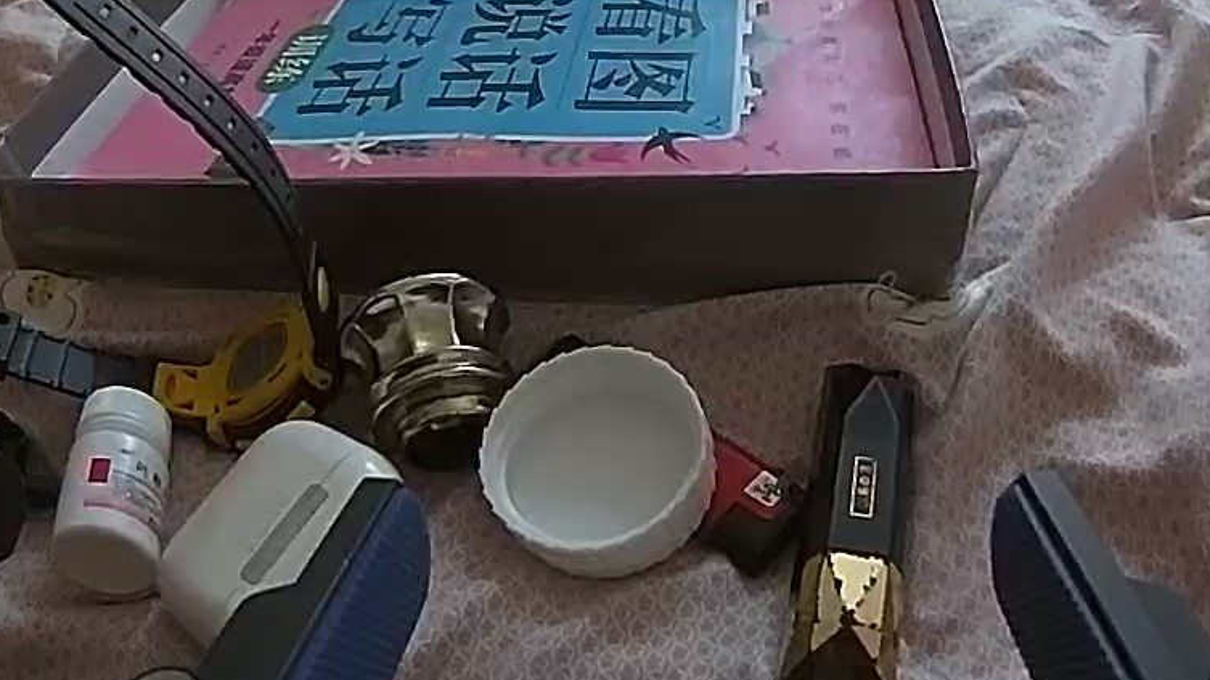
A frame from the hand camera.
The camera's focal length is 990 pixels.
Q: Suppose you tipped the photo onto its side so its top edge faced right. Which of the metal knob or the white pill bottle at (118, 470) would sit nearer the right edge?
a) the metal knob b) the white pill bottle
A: a
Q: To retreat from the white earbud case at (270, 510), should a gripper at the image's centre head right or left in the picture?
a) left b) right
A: b
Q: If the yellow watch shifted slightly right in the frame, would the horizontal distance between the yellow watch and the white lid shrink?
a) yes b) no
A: a
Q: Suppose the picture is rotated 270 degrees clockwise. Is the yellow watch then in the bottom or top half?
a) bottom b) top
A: a
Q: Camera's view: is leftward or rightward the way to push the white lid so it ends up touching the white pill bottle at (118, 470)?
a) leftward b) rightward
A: a
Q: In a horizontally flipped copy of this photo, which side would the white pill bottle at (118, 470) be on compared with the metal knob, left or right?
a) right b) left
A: a
